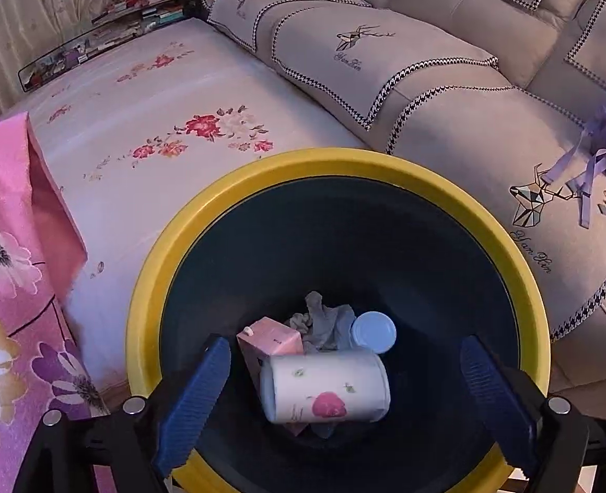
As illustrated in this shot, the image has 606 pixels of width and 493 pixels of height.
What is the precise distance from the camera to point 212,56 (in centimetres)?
129.1

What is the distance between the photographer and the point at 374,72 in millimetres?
726

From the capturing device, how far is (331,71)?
2.743 feet

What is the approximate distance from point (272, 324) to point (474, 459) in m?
0.21

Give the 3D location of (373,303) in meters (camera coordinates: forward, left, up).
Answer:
(0.331, -0.074, -0.060)

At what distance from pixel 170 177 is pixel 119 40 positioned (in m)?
1.54

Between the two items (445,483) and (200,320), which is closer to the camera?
(445,483)

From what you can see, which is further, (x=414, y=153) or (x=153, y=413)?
(x=414, y=153)

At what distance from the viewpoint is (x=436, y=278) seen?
0.23 m

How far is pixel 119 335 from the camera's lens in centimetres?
60.9

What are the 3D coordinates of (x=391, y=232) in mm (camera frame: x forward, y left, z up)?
(242, -68, 11)

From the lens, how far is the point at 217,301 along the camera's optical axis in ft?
0.73

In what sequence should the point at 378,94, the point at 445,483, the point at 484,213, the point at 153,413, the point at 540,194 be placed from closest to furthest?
1. the point at 153,413
2. the point at 445,483
3. the point at 484,213
4. the point at 540,194
5. the point at 378,94

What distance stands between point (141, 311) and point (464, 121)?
698 millimetres

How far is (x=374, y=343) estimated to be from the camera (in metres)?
0.31

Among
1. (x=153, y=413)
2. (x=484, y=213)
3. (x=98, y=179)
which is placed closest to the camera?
(x=153, y=413)

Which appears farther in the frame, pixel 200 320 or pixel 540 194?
pixel 540 194

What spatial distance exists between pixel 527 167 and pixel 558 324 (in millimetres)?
333

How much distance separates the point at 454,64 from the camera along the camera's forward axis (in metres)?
0.73

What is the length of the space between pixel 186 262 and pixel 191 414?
11.3 cm

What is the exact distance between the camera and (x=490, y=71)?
78.9cm

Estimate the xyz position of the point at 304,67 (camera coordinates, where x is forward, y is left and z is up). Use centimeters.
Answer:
(93.7, 0.9, 58.2)

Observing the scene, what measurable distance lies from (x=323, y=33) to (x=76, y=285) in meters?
1.00
